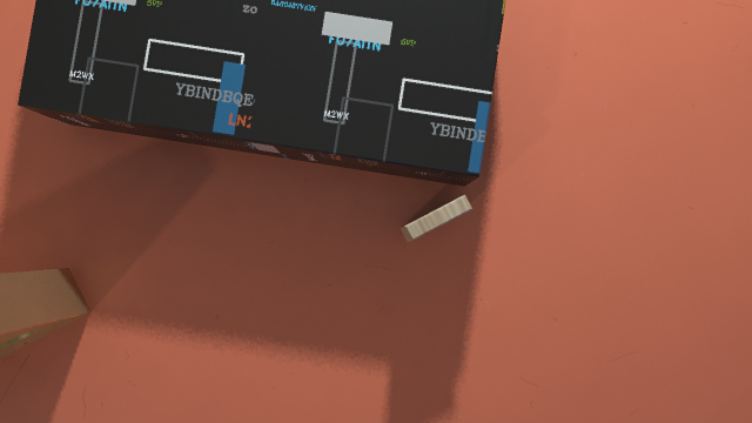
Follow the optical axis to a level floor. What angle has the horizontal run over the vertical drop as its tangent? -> 2°
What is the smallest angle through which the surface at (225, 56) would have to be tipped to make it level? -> 0°
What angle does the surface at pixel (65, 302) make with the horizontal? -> 90°
